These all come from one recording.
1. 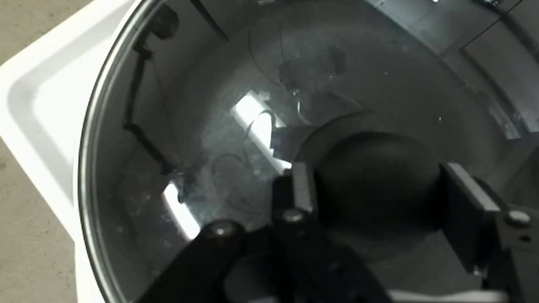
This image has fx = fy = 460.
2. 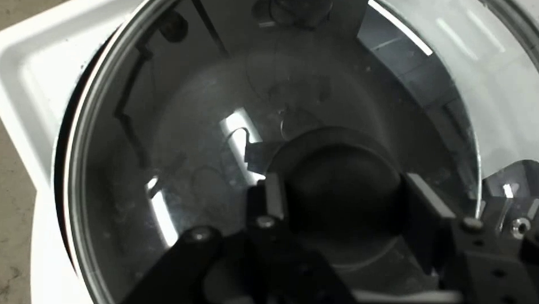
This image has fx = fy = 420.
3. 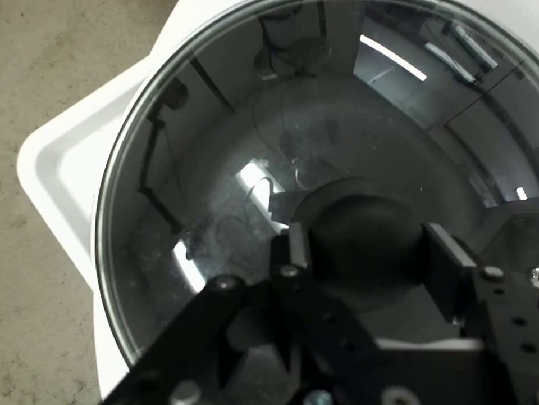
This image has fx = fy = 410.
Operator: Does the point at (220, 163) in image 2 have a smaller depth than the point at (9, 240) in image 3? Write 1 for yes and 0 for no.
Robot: 1
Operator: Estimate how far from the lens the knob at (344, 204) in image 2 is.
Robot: Approximately 152 millimeters
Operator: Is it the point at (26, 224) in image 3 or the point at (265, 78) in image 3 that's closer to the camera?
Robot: The point at (265, 78) in image 3
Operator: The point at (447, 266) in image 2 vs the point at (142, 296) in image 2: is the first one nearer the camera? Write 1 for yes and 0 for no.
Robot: 0
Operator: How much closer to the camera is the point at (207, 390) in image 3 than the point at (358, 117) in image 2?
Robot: 116 millimeters
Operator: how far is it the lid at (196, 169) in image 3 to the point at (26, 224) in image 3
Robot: Approximately 994 millimeters
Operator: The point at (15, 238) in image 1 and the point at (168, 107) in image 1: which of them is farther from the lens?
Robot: The point at (15, 238) in image 1
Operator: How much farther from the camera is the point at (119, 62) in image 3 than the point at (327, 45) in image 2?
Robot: 810 millimeters
